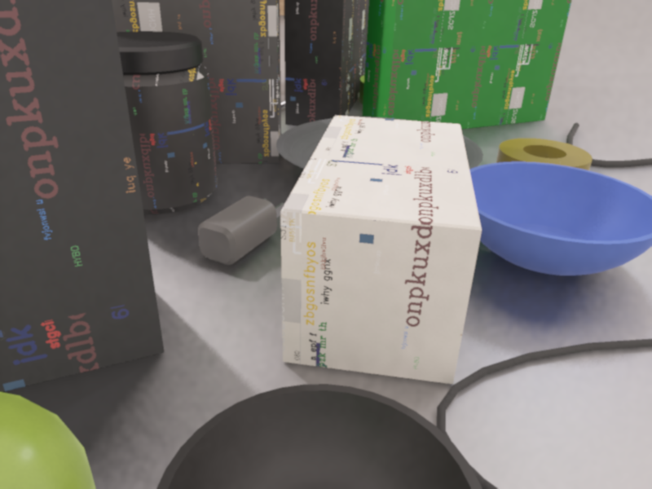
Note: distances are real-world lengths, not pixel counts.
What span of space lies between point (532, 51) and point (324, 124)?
225 mm

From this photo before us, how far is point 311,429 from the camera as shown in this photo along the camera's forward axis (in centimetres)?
17.4

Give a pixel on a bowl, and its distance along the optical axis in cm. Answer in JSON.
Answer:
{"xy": [561, 215], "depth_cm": 33.5}

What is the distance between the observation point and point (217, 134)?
415mm

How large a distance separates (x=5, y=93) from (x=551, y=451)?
8.32 inches

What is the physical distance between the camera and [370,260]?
19.3 centimetres

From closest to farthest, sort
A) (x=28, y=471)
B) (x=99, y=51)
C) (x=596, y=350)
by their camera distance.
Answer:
(x=28, y=471) < (x=99, y=51) < (x=596, y=350)

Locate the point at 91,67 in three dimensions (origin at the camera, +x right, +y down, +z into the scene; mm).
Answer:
(-73, -55, 167)

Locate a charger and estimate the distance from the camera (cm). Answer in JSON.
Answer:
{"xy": [238, 229], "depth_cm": 28.4}

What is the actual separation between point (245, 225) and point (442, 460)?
17.0cm

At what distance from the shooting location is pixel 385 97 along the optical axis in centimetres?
48.5

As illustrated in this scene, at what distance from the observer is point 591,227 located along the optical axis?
0.322m

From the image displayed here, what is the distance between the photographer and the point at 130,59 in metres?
0.295

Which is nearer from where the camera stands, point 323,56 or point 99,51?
point 99,51

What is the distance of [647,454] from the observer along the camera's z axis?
7.35 inches

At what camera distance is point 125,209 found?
0.628 ft

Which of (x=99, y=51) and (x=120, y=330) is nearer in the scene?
(x=99, y=51)

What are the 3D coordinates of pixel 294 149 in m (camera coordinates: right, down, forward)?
(-0.024, -0.073, 0.414)

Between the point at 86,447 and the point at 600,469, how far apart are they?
6.83 inches
